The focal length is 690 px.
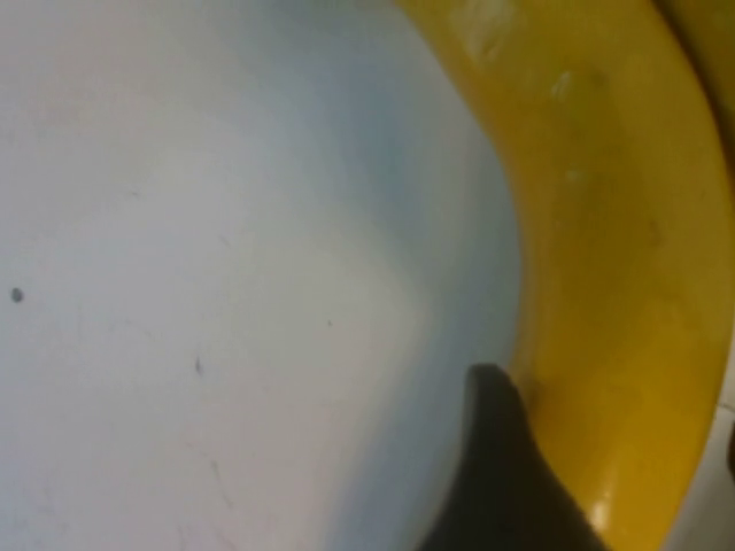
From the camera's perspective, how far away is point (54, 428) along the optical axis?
0.597ft

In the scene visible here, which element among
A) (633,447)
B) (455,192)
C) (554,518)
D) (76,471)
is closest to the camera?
(554,518)

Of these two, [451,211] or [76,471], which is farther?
[76,471]

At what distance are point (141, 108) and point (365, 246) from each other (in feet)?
0.20

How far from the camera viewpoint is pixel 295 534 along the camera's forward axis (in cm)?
17.4

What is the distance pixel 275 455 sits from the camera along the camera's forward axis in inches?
6.81

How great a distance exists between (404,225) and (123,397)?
0.08m

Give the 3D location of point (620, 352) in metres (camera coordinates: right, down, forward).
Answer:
(0.044, 0.011, 0.121)

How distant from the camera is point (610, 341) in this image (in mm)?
122

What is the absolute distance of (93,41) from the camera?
16.5 cm

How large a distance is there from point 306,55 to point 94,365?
0.304 ft

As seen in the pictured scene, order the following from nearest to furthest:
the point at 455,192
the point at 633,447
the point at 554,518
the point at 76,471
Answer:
the point at 554,518
the point at 633,447
the point at 455,192
the point at 76,471

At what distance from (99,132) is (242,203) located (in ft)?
0.13

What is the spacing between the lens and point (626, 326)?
0.397 ft

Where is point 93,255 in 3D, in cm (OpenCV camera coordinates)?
(-6.7, -0.9, 17.3)

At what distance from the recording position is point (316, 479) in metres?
0.17

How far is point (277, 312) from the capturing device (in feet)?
0.55

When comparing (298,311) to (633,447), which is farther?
(298,311)

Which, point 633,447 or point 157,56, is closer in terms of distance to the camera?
point 633,447

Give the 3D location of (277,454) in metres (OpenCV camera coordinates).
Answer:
(-0.022, 0.041, 0.173)

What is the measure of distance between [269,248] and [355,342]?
0.100 feet

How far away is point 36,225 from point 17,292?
18 mm

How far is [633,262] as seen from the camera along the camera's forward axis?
0.12m
